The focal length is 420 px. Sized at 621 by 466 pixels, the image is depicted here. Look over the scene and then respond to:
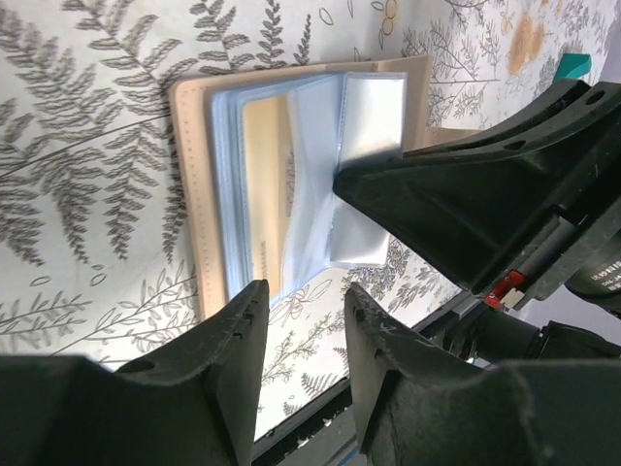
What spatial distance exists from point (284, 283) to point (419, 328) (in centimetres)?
23.0

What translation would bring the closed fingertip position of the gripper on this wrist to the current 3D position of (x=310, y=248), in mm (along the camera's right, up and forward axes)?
(2, 13, 54)

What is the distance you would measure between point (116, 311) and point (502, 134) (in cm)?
18.0

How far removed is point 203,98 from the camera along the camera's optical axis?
0.462 ft

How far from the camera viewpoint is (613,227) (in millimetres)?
161

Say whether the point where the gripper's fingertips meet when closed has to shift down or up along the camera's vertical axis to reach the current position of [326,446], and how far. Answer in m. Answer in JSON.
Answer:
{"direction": "down", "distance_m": 0.139}

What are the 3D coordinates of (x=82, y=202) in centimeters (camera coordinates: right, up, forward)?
(-6.8, 0.9, 12.4)

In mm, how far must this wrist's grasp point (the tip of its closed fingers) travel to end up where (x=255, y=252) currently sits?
37

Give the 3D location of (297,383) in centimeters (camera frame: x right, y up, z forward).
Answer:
(-0.8, -9.1, 25.1)

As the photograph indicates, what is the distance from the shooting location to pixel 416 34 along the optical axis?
226mm

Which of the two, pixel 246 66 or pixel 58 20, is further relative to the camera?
pixel 246 66

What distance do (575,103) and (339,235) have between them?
11.7 centimetres

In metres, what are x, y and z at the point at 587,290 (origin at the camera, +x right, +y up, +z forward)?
(0.130, -0.027, 0.194)

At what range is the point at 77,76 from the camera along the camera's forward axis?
0.113 meters

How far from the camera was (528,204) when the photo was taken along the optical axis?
17.5cm

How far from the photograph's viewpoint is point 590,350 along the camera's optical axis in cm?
42.3

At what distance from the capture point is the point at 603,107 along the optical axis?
0.155 meters

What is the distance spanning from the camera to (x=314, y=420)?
28.7cm

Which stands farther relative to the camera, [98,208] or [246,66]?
[246,66]

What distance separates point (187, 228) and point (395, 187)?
9.3 cm

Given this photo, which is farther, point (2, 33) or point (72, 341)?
point (72, 341)

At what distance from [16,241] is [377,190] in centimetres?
13.9

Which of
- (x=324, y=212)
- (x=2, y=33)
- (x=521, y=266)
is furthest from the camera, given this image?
(x=324, y=212)

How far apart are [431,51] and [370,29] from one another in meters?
0.063

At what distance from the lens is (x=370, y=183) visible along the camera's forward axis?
19.2 cm

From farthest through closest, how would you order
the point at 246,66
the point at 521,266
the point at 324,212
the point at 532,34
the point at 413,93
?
the point at 532,34 → the point at 413,93 → the point at 324,212 → the point at 521,266 → the point at 246,66

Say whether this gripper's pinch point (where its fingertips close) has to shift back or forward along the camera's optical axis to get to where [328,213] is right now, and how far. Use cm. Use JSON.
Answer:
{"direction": "forward", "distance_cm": 5.5}
